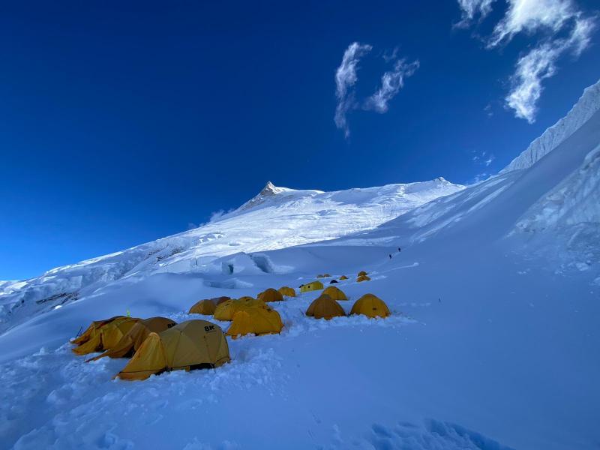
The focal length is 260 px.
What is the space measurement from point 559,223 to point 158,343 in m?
15.4

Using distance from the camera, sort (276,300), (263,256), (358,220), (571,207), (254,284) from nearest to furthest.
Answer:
(571,207) → (276,300) → (254,284) → (263,256) → (358,220)

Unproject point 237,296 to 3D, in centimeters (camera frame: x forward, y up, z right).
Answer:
(2058, -564, -493)

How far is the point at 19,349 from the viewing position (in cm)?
1169

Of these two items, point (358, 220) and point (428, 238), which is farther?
point (358, 220)

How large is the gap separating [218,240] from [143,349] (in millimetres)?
50180

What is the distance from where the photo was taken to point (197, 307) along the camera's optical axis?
16656 mm

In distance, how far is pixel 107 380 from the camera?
21.5ft

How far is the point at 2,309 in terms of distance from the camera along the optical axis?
43938 millimetres

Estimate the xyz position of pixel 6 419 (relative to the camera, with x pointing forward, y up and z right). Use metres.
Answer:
(4.80, -3.57, -5.39)

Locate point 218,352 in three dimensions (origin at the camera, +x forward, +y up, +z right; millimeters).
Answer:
(7219, -3510, -2247)

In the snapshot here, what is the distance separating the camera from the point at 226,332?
10.7 meters

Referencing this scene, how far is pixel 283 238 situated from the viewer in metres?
55.7

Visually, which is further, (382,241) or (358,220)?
(358,220)

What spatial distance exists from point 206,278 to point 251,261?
6782 millimetres

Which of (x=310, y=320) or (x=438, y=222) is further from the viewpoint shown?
(x=438, y=222)

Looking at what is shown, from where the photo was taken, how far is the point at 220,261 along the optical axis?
35.2 meters

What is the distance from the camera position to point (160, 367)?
6.62 metres

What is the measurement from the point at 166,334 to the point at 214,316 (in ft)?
25.7

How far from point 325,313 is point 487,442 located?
8405 millimetres

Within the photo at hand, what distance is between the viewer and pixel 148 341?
267 inches

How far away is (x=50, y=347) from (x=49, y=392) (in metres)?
6.59

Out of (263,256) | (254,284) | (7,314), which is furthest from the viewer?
(7,314)
